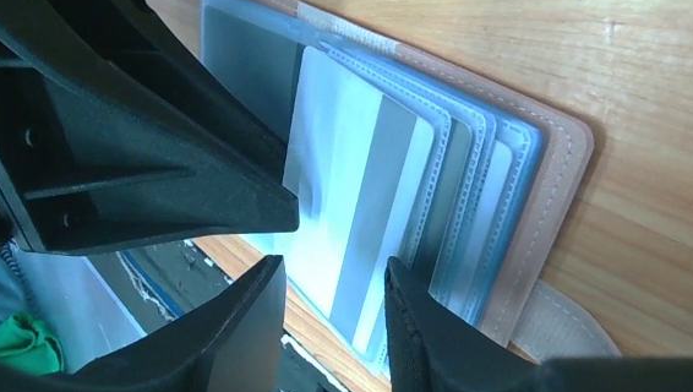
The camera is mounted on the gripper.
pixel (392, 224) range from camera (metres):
0.152
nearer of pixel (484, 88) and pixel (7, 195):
pixel (484, 88)
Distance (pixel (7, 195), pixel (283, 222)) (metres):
0.080
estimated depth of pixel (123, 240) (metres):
0.166
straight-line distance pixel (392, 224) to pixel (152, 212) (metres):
0.077
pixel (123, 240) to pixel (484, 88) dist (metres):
0.118
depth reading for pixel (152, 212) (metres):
0.168
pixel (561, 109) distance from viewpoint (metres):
0.115
